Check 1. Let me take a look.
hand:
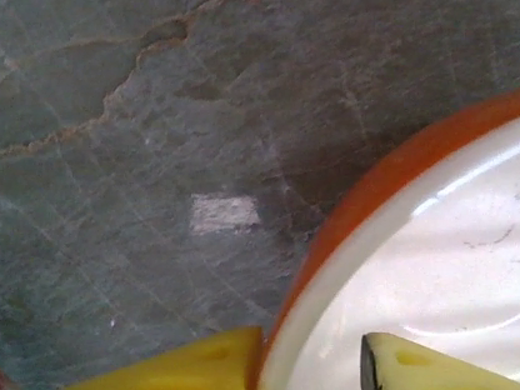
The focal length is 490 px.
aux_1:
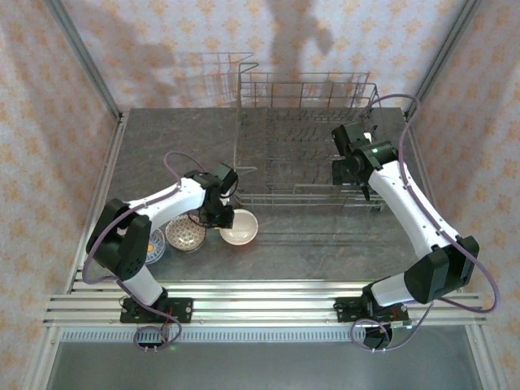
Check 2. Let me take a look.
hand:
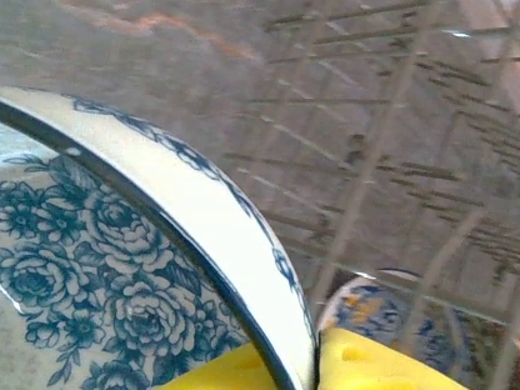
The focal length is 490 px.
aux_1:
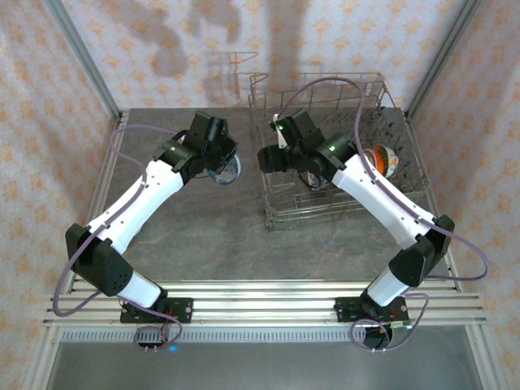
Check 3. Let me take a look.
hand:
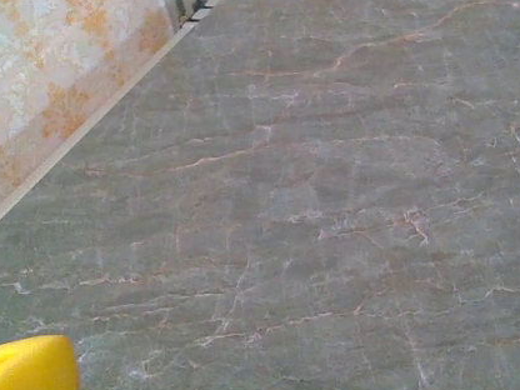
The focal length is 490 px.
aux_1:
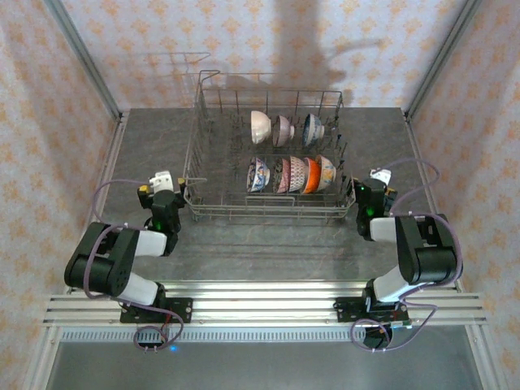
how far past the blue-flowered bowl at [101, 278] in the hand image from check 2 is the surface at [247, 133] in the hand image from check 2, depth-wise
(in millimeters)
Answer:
The surface at [247, 133] in the hand image from check 2 sits 237 millimeters further back.
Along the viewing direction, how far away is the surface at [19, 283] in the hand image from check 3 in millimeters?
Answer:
251 millimeters, roughly.
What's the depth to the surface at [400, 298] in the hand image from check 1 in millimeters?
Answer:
Close to 122 millimeters.
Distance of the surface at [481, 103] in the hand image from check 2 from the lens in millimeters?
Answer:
Roughly 562 millimeters from the viewpoint.
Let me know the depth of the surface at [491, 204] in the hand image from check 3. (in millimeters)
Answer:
Around 225 millimeters.
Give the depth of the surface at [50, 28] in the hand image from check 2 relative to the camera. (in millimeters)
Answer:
283 millimeters.
